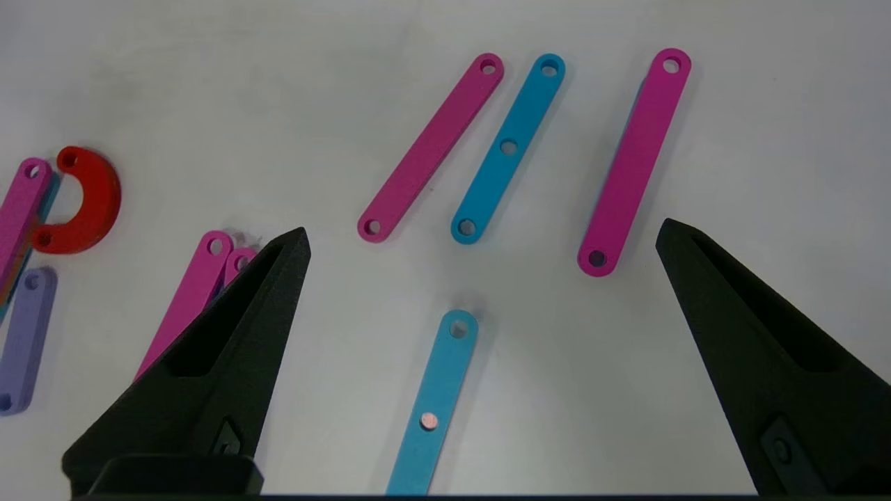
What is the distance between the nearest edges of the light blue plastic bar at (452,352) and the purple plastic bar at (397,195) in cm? ~5.4 cm.
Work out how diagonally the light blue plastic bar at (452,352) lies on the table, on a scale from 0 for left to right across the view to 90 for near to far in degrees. ~71 degrees.
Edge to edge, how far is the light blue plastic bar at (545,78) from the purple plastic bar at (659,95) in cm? ~4.1 cm.
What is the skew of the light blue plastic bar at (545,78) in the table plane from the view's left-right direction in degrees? ~62 degrees.
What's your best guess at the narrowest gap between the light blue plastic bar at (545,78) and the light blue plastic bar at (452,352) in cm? ~3.7 cm.
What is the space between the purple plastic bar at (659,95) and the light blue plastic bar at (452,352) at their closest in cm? ~6.0 cm.
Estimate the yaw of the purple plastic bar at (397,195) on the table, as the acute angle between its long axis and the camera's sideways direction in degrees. ~55 degrees.
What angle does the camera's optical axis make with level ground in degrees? ~80 degrees.
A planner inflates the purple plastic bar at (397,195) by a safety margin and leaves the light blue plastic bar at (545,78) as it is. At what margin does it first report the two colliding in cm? ~1.3 cm.
